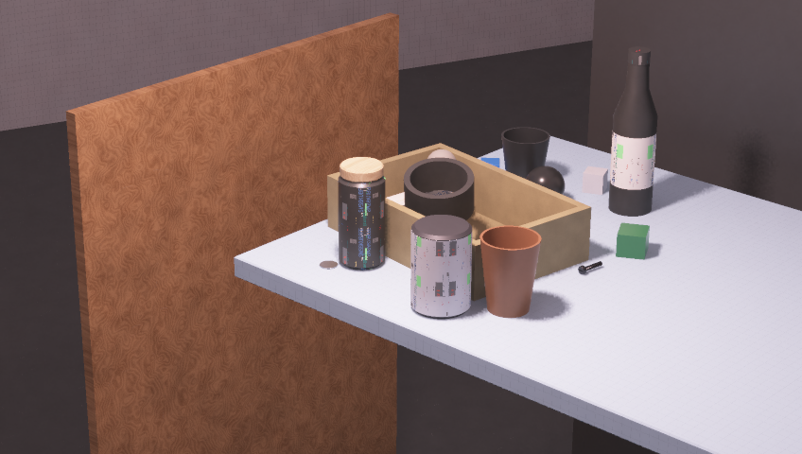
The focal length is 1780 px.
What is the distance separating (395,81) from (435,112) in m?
2.706

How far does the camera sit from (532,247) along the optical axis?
212.9cm

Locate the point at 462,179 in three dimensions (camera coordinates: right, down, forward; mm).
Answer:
(82, -63, 2356)

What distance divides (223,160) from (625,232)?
2.247 ft

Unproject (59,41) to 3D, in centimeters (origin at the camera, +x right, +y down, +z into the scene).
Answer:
(-104.7, -56.9, 545.7)

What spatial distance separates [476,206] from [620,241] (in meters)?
0.233

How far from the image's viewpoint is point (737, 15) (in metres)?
2.634

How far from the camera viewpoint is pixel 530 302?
217.7cm

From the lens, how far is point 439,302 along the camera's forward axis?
84.66 inches

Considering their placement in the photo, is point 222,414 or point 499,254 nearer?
point 499,254

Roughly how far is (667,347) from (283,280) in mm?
503

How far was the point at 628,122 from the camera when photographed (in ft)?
7.912

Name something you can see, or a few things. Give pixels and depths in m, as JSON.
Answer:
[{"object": "cup", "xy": [509, 269], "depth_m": 2.133}, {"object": "block", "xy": [595, 180], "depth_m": 2.530}]

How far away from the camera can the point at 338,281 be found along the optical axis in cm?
226.2

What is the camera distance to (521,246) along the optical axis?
2188mm

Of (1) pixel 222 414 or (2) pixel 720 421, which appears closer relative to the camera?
(2) pixel 720 421

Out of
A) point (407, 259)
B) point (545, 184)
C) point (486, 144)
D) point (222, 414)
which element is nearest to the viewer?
point (407, 259)

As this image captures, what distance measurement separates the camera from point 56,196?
196.49 inches
